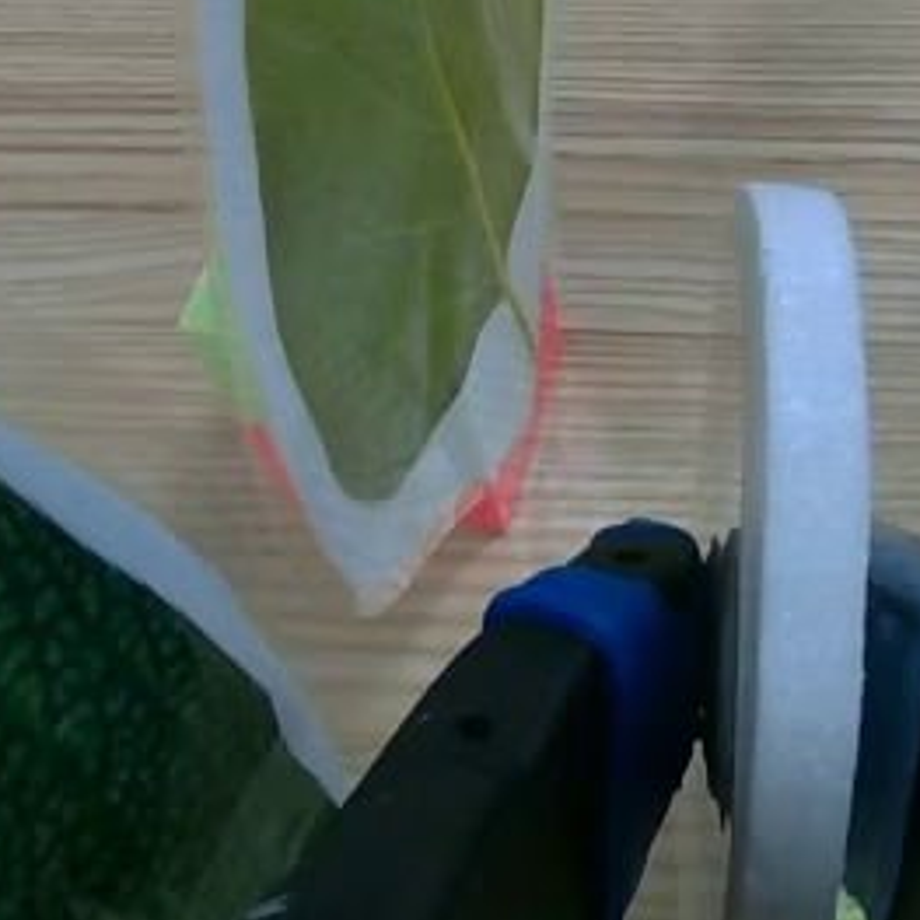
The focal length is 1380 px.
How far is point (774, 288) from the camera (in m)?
0.117
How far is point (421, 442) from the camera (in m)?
0.148
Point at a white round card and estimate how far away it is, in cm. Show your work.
Location: (799, 362)
Edge pixels: (726, 634), (862, 645)
Size in the image = sqrt((862 - 726)**2 + (645 - 634)**2) = 136 px
Real size ~ 1.2 cm
Distance = focal length * real size / size in the image = 1380 * 1.2 / 136 = 12.2 cm
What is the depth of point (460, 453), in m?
0.161
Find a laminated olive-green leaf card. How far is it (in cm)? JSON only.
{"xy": [379, 82], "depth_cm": 11.6}
